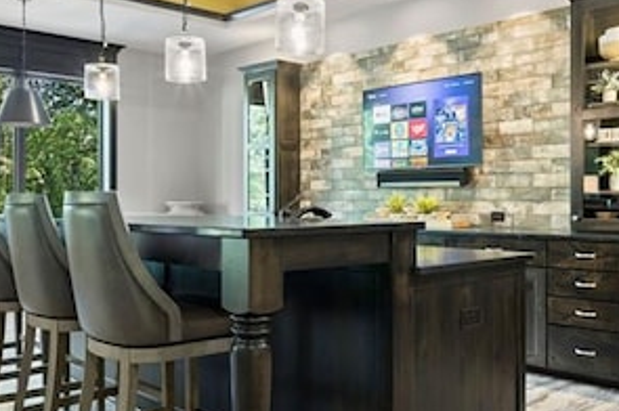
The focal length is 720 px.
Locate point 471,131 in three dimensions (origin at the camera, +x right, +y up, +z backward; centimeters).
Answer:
(125, 58, -553)

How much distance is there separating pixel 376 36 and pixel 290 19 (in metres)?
3.34

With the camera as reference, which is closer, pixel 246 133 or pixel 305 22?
pixel 305 22

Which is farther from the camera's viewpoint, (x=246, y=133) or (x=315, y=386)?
(x=246, y=133)

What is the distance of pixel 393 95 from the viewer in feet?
20.1

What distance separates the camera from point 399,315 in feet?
7.92

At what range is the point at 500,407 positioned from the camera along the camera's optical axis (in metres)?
2.88

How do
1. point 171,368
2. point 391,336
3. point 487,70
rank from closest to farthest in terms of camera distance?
1. point 391,336
2. point 171,368
3. point 487,70

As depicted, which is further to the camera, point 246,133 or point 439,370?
point 246,133

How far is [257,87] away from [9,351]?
3.66m

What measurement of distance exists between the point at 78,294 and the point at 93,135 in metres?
5.94

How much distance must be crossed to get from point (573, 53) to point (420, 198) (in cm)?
170

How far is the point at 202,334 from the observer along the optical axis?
2364mm

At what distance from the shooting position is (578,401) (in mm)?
3985

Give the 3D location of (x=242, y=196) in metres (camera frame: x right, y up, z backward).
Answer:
(-0.73, 0.10, -7.87)

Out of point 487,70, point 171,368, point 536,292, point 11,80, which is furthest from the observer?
point 11,80

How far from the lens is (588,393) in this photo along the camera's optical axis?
13.7ft

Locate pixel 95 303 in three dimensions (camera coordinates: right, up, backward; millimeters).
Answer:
(-691, -316, -2347)

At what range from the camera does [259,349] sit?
206 centimetres

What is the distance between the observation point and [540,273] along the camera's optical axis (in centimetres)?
455

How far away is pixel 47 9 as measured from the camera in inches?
254

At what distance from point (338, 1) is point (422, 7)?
2.35 feet

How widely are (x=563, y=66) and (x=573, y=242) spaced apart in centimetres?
136
